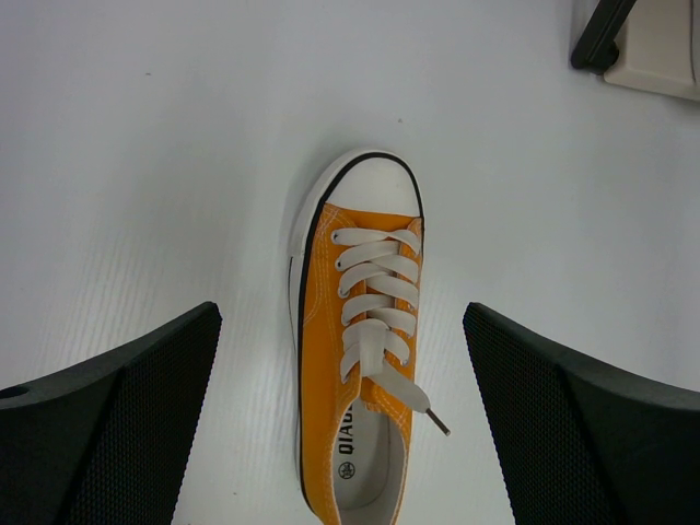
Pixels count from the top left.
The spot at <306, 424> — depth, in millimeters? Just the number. 268
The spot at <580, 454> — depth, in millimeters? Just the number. 80
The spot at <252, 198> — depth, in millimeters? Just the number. 293
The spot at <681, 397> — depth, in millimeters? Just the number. 69
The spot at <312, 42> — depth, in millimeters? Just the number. 303
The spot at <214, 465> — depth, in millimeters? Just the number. 286
